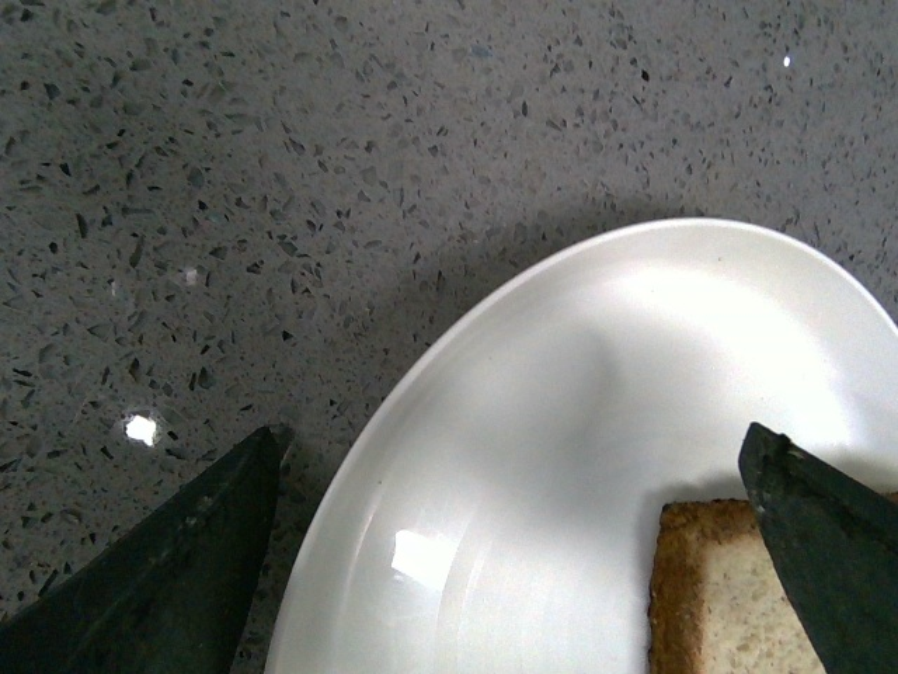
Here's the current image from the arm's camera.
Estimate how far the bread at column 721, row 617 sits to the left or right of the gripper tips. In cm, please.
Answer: 5.0 cm to the right
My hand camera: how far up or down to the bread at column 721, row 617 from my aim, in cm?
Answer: 4.6 cm down
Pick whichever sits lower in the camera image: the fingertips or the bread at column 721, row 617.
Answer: the bread at column 721, row 617
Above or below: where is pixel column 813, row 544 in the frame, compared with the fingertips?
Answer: below
